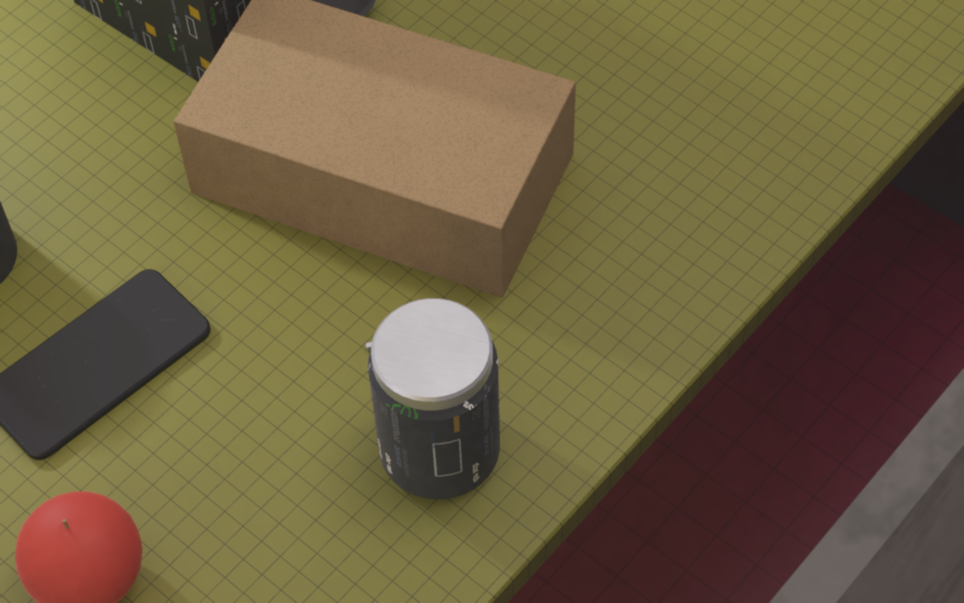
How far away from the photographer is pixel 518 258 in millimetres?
1382

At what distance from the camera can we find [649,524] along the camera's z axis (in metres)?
2.001

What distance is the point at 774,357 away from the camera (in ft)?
6.926

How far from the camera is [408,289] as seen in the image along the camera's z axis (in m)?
1.382

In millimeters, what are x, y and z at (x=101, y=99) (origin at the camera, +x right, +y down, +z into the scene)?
(-300, -159, 1487)

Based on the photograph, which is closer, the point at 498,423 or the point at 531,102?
the point at 498,423

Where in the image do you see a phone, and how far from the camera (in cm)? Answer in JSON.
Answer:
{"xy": [97, 362], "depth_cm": 134.3}

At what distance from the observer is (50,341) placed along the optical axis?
1354 mm

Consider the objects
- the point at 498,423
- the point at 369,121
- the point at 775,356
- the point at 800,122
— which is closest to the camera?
the point at 498,423

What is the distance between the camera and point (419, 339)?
47.25 inches

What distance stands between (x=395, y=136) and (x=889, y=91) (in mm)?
403

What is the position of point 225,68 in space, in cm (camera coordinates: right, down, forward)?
(-18.8, -17.1, 138.7)

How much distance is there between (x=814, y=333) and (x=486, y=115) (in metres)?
0.871

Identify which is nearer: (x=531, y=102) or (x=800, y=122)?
(x=531, y=102)

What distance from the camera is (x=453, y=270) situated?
4.500ft

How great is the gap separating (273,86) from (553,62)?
24.4 cm

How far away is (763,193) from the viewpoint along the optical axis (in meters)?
1.424

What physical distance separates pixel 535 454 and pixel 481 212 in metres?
0.172
